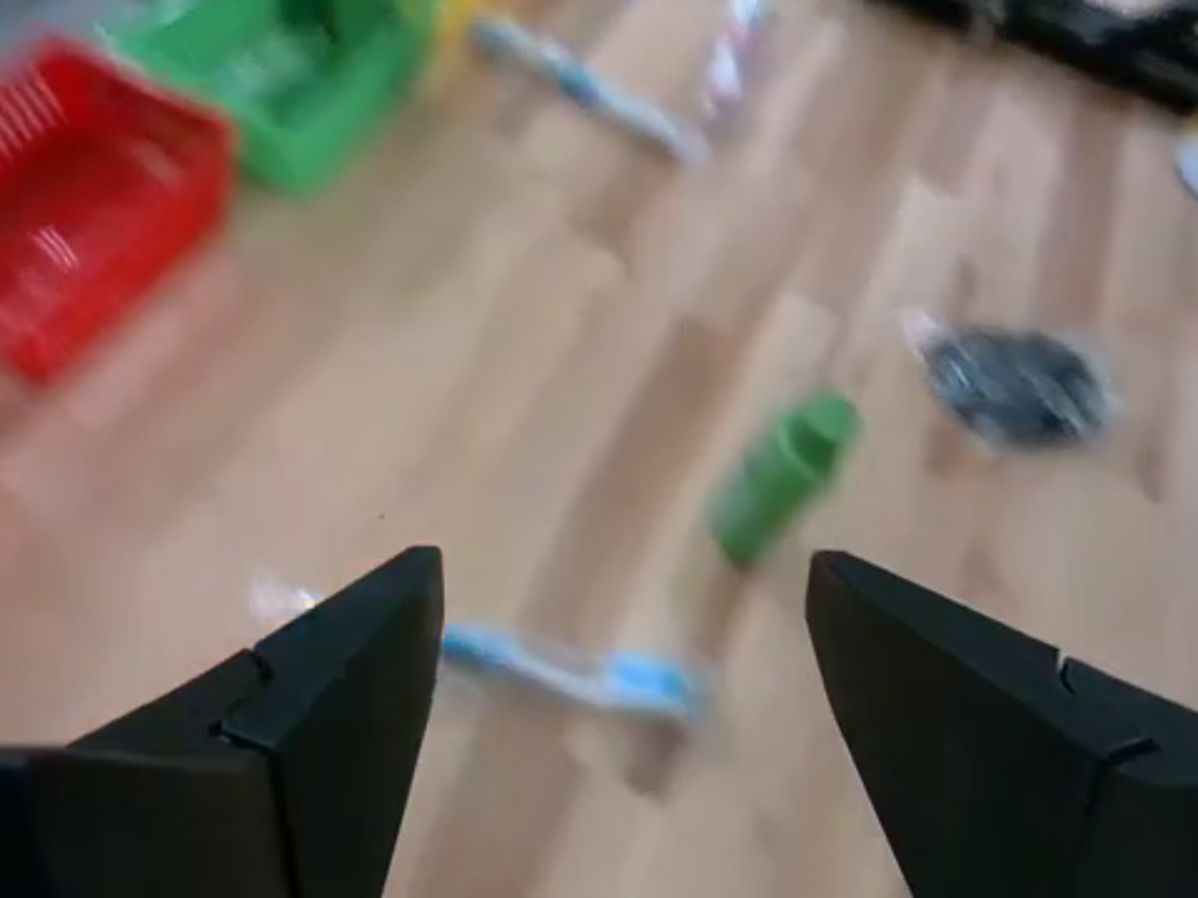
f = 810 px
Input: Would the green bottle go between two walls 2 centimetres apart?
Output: no
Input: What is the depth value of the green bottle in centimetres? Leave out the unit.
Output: 31
